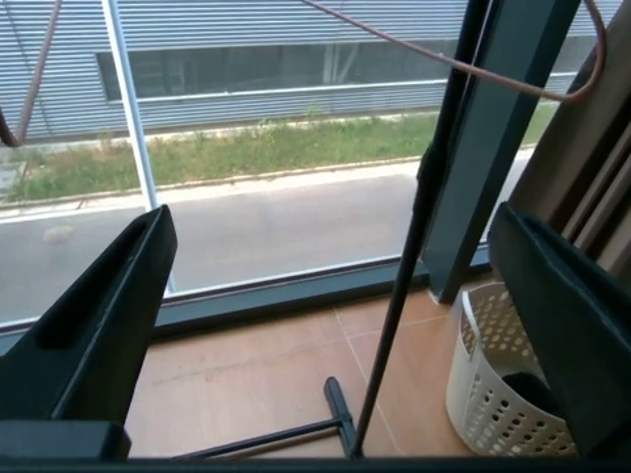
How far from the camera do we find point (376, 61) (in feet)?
4.011

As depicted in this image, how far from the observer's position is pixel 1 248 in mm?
1218

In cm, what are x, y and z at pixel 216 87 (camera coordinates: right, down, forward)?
(-26.7, -40.1, 114.3)

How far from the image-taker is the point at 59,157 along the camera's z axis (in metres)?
1.147

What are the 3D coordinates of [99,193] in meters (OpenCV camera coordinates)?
(-0.641, -0.127, 1.250)

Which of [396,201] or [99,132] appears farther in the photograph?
[396,201]

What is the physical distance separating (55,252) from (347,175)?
96.3cm

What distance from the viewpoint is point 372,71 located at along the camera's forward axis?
1.242 meters

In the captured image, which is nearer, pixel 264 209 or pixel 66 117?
pixel 66 117

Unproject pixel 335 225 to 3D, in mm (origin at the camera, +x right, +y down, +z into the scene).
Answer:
(69, -40, 1511)

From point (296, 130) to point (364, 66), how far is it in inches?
10.67

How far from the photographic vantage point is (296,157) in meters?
1.373

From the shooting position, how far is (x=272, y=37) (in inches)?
43.16

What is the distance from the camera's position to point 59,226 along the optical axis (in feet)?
4.140

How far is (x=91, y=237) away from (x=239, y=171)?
1.645 ft

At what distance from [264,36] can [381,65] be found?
13.84 inches

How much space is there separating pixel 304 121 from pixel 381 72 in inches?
10.43

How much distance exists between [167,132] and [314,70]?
0.448 meters

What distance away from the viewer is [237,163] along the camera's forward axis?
1.328m

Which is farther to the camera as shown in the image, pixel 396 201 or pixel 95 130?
pixel 396 201

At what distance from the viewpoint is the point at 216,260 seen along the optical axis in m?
1.398
